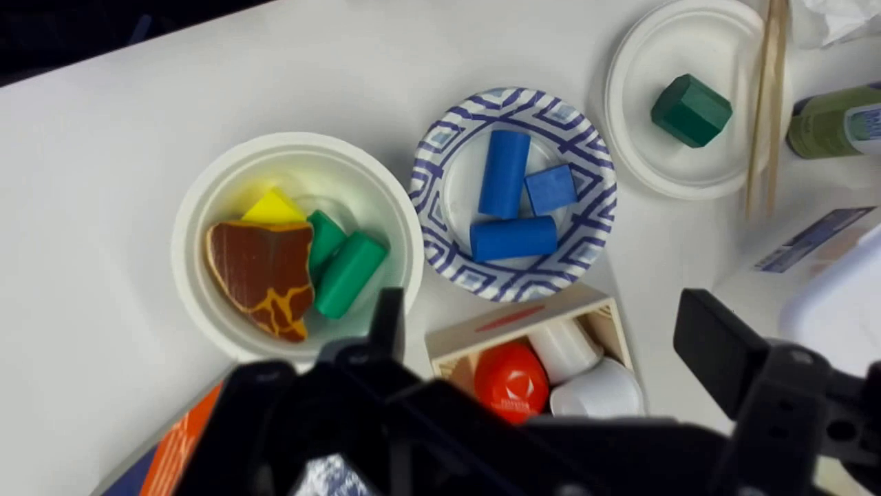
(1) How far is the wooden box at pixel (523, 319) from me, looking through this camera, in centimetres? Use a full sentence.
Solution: Measured from the camera, the wooden box at pixel (523, 319) is 36.7 centimetres away.
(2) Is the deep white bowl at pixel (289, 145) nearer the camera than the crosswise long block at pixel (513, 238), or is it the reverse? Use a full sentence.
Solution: Depth-wise, of the deep white bowl at pixel (289, 145) and the crosswise long block at pixel (513, 238), the nearer is the deep white bowl.
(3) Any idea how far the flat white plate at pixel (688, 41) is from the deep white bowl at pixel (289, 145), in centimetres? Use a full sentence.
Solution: A straight line from the flat white plate at pixel (688, 41) to the deep white bowl at pixel (289, 145) would be 31.5 centimetres long.
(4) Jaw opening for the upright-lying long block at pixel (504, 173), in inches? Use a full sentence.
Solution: Side to side, the width of the upright-lying long block at pixel (504, 173) is about 1.2 inches.
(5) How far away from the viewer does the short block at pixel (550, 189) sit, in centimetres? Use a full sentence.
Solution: The camera sees the short block at pixel (550, 189) at a depth of 38.9 centimetres.
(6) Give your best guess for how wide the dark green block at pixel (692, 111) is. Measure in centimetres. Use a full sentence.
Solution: The dark green block at pixel (692, 111) is roughly 5.3 centimetres across.
